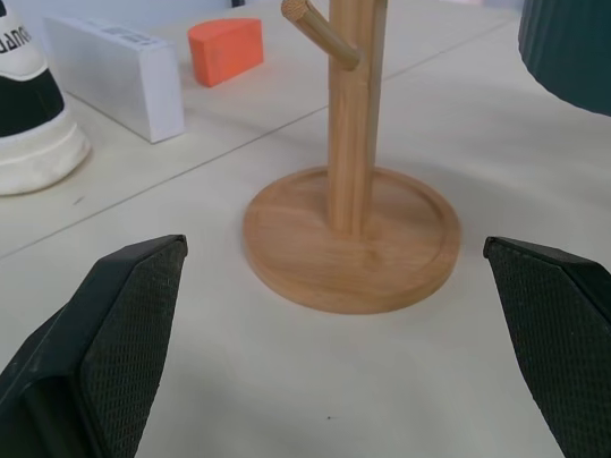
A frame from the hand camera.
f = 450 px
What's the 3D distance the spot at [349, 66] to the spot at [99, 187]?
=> About 21.1cm apart.
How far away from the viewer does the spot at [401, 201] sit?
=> Looks like 28.0cm.
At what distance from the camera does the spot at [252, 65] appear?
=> Approximately 49.3cm.
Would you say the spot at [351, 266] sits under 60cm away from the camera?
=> Yes.
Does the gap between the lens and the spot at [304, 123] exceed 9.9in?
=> Yes.
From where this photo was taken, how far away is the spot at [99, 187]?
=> The depth is 31.5cm.
